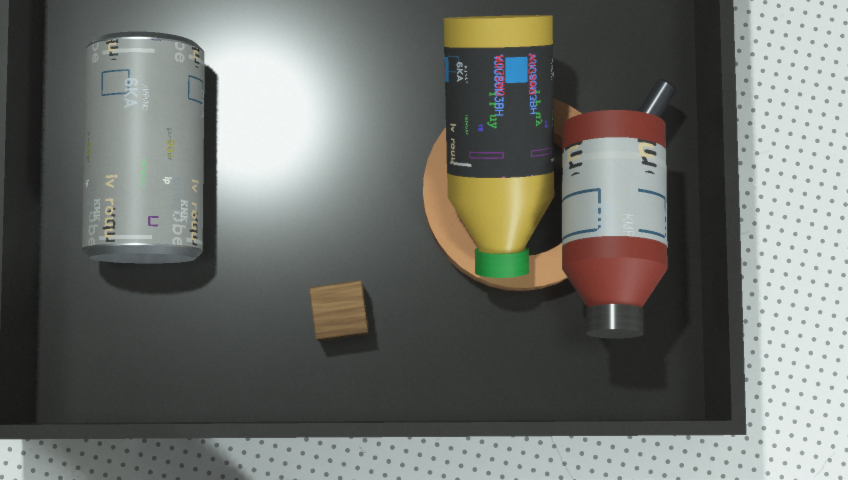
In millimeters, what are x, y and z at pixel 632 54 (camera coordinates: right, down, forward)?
(123, -109, 860)

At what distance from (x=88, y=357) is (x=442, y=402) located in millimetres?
206

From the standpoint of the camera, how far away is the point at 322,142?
2.800ft

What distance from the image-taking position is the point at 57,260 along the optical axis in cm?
84.5

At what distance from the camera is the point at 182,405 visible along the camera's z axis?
83.6 cm

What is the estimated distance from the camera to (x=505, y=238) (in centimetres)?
78.6

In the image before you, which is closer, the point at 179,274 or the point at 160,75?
the point at 160,75

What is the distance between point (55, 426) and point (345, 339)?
0.563 feet

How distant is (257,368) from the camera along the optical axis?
2.752 feet

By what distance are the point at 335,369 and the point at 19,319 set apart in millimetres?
179

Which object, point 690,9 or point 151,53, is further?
point 690,9

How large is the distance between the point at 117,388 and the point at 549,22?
0.32m

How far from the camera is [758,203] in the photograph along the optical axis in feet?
2.80

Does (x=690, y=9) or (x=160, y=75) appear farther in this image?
(x=690, y=9)

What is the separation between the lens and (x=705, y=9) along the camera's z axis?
829 millimetres

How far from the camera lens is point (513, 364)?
2.754 ft

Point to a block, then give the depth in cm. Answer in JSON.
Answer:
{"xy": [339, 311], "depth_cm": 81.3}

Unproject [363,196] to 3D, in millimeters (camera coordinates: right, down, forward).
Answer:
(-35, -25, 850)

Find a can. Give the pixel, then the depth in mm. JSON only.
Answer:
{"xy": [143, 148], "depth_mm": 787}
